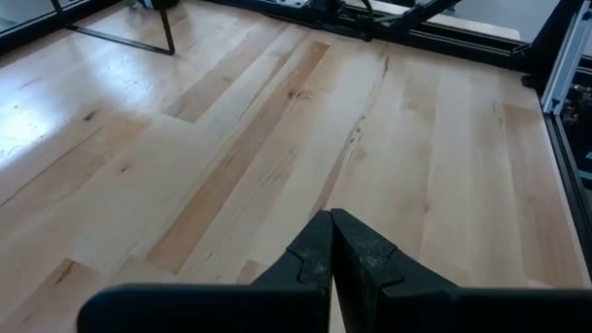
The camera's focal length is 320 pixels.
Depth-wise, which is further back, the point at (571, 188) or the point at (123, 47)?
The point at (123, 47).
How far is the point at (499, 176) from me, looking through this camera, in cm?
~34.2 cm.
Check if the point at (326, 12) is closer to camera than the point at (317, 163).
No.
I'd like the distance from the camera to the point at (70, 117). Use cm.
~36.0 cm.
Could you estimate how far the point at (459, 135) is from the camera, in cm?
~38.7 cm.
